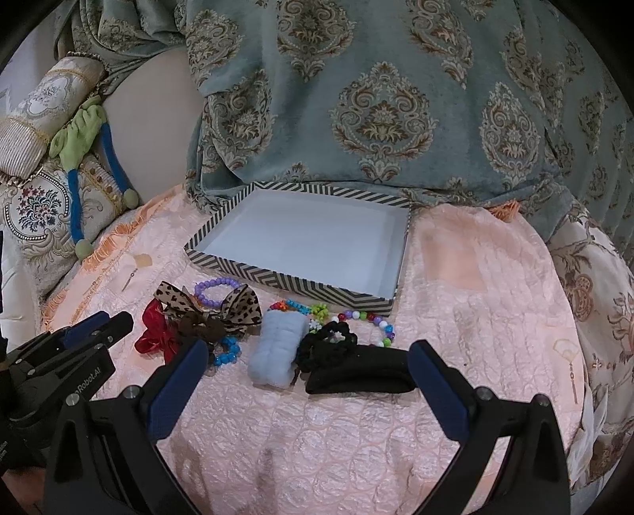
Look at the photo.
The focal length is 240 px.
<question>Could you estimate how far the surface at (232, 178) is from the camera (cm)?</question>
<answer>About 52.7 centimeters.</answer>
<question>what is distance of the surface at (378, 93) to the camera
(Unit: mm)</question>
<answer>About 370 millimeters.</answer>
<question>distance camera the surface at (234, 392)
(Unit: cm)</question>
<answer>About 22.0 centimeters.</answer>
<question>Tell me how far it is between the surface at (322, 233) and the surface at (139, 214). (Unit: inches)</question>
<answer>About 21.0 inches.</answer>
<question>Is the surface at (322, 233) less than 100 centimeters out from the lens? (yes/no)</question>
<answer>Yes.</answer>
